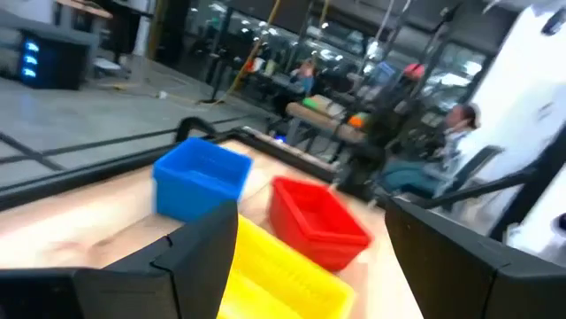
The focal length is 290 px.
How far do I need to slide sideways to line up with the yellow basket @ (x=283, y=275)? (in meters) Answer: Should be 0.013 m left.
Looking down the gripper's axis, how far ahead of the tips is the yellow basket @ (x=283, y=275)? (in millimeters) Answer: Close to 146 mm.
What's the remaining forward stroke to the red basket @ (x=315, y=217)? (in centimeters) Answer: Still 35.5 cm.
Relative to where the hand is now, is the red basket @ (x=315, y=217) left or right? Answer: I'd say right.
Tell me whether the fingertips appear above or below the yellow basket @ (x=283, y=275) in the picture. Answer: The fingertips appear above the yellow basket @ (x=283, y=275) in the picture.
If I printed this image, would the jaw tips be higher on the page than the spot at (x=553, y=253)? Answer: Yes.
